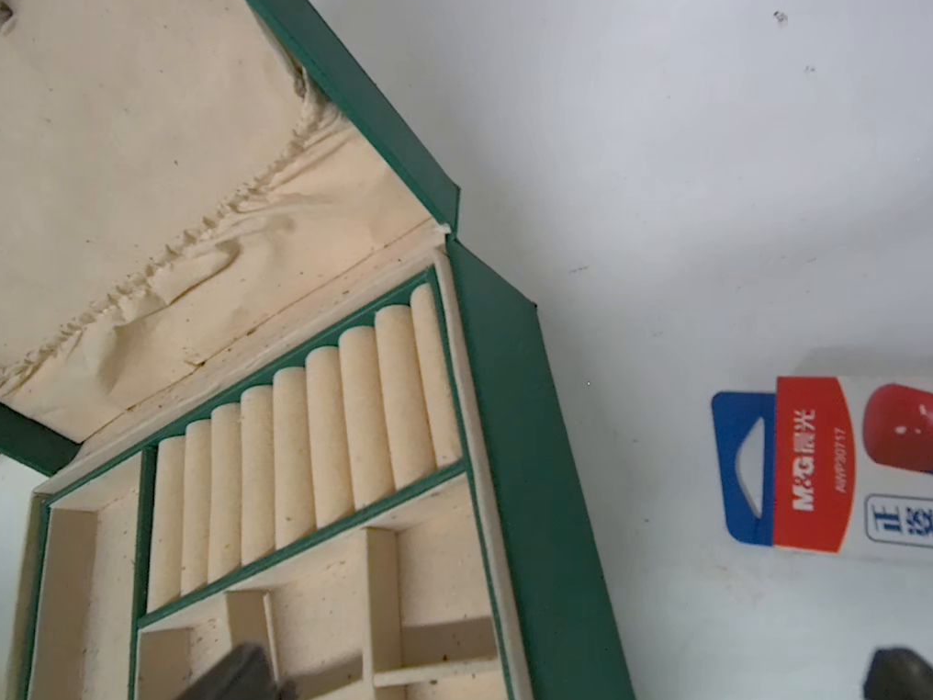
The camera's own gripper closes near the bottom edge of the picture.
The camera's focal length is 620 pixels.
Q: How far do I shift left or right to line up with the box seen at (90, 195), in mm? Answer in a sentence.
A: To be in line with the box seen at (90, 195), the fingertips should slide 166 millimeters to the left.
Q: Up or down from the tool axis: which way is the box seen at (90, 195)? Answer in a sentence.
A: For pointing at the box seen at (90, 195), the required vertical shift in the gripper's own frame is up.
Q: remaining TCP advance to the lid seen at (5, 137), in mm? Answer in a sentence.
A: In the pointing direction, the distance still to close between the jaws and the lid is 141 millimeters.
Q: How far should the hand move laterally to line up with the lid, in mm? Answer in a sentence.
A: I need to move sideways to line up with the lid, and the move is 182 millimeters to the left.
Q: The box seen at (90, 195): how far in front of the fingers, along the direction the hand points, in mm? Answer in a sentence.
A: Measured along the approach axis, the fingertips are short of the box seen at (90, 195) by 149 millimeters.
